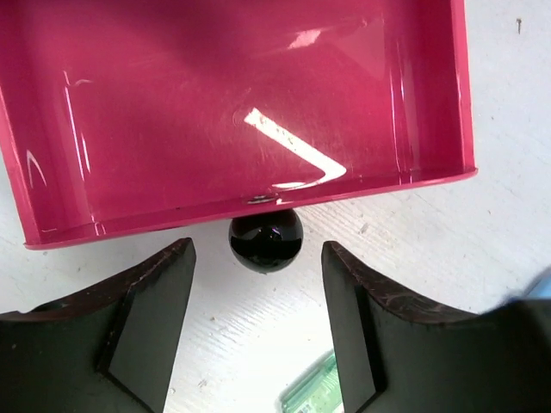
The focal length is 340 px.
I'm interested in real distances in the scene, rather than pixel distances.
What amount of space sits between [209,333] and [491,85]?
10.15 inches

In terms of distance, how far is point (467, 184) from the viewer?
23.5cm

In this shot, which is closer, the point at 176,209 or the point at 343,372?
the point at 343,372

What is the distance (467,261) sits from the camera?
0.780 ft

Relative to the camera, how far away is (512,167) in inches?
9.32

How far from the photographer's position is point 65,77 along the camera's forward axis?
0.644ft

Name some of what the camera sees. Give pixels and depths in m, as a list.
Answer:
- pulled-out pink drawer (215, 112): 0.211 m
- black knob (265, 240): 0.142 m

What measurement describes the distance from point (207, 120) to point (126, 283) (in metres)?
0.140

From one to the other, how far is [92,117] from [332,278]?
172 millimetres

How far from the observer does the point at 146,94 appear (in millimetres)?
203

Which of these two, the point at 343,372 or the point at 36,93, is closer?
the point at 343,372

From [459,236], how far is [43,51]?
0.291 m

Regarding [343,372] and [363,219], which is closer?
[343,372]

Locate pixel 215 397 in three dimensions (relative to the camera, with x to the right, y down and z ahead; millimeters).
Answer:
(-36, 128, 229)

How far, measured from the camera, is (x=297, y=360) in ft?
0.760

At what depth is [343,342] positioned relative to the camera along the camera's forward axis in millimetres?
110

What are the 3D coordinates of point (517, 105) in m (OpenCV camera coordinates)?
(0.175, -0.073, 0.235)

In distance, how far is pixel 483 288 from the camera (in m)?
0.240
